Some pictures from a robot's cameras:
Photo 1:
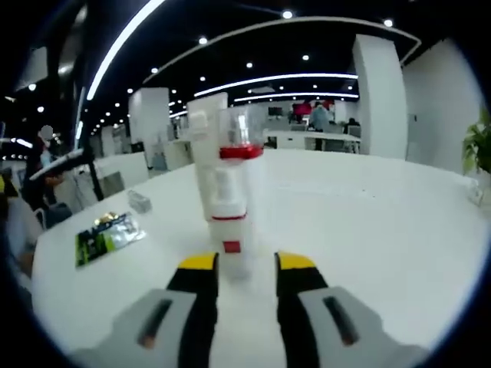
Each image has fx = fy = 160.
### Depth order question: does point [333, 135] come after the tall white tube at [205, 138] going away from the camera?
yes

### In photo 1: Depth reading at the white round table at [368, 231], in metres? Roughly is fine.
0.19

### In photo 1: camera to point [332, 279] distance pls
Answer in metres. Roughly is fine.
0.13

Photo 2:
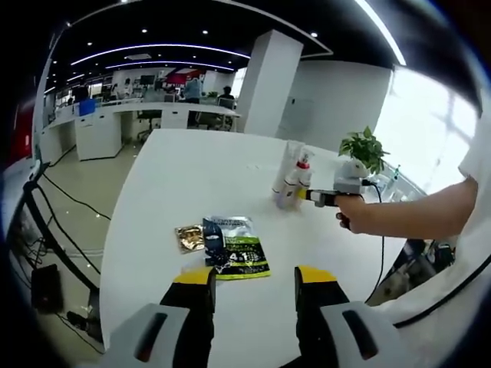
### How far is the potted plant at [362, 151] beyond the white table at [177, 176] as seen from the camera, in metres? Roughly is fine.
0.45

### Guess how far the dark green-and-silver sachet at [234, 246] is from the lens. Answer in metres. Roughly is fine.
0.30

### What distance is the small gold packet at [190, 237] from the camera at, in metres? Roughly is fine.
0.29

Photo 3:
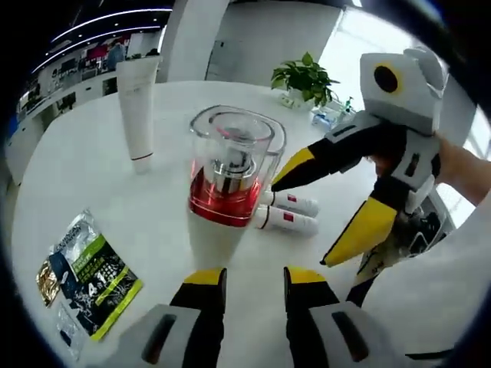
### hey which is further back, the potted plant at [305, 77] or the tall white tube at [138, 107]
potted plant

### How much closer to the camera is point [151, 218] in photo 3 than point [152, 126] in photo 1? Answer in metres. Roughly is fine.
3.64

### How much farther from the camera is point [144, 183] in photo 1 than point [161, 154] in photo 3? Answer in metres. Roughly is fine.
0.23

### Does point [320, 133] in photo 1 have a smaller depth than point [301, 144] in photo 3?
no

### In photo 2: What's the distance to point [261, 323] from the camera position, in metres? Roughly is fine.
0.19

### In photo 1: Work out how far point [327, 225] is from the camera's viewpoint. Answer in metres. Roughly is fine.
0.23

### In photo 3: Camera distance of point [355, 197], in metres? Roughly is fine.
0.38

